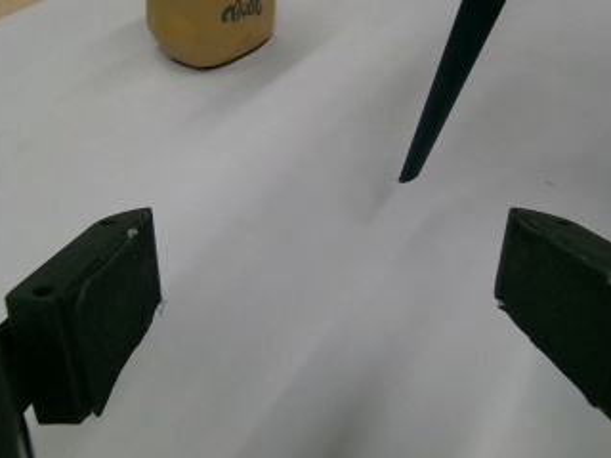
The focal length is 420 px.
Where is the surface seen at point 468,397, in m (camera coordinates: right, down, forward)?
(0.057, 0.059, 0.146)

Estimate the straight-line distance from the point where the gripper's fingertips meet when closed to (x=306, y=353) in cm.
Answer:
6.2

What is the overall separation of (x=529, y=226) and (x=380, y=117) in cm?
16.6

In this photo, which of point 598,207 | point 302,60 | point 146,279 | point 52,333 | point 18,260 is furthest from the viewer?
point 302,60

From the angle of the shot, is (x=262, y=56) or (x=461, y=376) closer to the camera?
(x=461, y=376)

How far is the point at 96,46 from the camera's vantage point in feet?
0.924

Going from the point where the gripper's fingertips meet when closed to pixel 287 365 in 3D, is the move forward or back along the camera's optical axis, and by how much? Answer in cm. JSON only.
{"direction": "forward", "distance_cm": 4.0}

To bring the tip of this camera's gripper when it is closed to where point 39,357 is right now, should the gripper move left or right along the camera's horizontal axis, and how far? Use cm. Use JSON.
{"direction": "left", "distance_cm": 5.2}

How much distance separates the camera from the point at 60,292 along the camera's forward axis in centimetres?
6.5

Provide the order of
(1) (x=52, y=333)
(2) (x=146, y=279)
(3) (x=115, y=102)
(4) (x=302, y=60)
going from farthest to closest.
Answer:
(4) (x=302, y=60) → (3) (x=115, y=102) → (2) (x=146, y=279) → (1) (x=52, y=333)

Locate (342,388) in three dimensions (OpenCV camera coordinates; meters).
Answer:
(0.013, 0.057, 0.147)

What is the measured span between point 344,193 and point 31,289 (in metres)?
0.153

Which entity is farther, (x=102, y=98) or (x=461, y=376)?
(x=102, y=98)

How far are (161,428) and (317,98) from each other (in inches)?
7.60

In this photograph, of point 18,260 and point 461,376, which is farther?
point 18,260

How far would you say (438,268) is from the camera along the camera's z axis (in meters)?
0.179

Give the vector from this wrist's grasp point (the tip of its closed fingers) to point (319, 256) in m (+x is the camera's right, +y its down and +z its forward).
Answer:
(-0.002, 0.010, 0.069)

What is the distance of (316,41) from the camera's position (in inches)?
11.49

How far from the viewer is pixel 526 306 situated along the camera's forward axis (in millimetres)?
89

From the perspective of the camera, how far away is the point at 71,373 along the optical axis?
68 millimetres

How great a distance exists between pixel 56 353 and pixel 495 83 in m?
0.280

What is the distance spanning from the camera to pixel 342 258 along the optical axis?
0.180 metres

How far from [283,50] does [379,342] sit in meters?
0.212

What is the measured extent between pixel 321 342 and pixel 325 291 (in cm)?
2.2

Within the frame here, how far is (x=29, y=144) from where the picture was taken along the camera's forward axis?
0.726 feet

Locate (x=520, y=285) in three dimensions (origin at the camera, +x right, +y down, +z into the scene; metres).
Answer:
(0.047, 0.012, 0.090)

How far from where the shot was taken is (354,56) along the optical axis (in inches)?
11.03
